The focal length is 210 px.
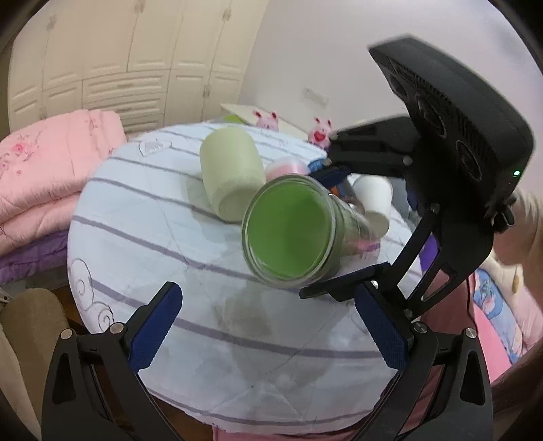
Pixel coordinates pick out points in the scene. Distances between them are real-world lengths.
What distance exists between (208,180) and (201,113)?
1996mm

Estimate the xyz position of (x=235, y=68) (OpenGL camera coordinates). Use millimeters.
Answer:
(-314, 1542, -1645)

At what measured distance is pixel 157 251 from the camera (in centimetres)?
17.4

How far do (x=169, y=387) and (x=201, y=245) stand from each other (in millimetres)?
133

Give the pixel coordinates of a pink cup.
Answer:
(286,167)

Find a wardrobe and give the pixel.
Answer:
(118,57)

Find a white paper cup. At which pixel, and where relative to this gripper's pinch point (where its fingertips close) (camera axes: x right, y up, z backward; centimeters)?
(373,199), offset (14.9, 6.8, -13.4)

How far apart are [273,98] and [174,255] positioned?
1.815m

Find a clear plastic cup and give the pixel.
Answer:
(288,233)

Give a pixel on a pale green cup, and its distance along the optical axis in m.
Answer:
(231,172), 0.206 m

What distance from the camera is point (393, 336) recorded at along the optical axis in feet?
0.212

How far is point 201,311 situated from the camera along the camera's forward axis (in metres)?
0.147

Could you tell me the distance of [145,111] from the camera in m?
1.425

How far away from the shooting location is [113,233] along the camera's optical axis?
0.555 ft

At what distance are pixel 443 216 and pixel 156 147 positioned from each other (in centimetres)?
38.0

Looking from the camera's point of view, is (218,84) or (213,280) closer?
(213,280)

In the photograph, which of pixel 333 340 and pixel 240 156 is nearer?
pixel 333 340

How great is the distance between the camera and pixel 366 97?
1032 millimetres

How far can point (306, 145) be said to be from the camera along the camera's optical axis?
50.1 centimetres

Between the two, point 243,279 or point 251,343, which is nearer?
point 251,343

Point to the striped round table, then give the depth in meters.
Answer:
(143, 244), 0.174 meters

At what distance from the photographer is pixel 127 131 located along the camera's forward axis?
4.686 ft

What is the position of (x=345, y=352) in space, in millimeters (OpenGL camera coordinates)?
(68, -112, -147)
